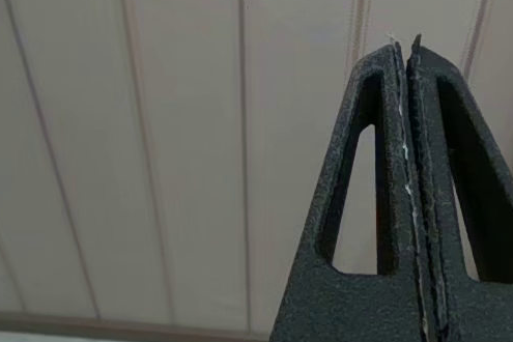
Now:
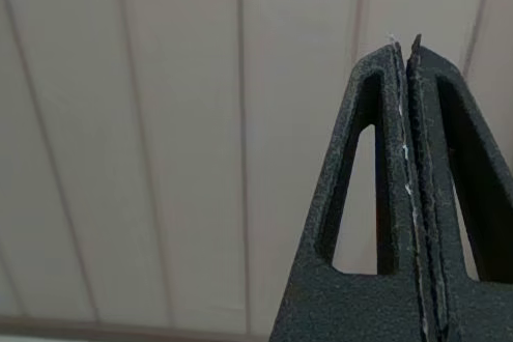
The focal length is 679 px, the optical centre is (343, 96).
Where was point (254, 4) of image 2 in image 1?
[255, 2]
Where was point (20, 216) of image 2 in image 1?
[20, 213]
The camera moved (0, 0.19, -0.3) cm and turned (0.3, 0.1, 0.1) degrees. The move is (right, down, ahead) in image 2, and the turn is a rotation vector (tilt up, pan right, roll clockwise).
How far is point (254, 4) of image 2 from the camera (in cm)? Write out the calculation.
In image 1: (255, 2)
Lens distortion: small
With the camera's turn undone = (255, 2) rotated by (-0.3, -0.1, -0.1) degrees = (254, 6)
Parallax in y = 6 - 4 = 2 px, too small to triangulate
Estimated depth ~ 67.2 cm
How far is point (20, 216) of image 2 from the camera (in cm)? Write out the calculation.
In image 1: (20, 213)
Lens distortion: small
With the camera's turn undone = (20, 213) rotated by (-0.3, -0.1, -0.1) degrees = (18, 217)
Parallax in x = 18 - 20 = -2 px, too small to triangulate
Estimated depth ~ 89.8 cm
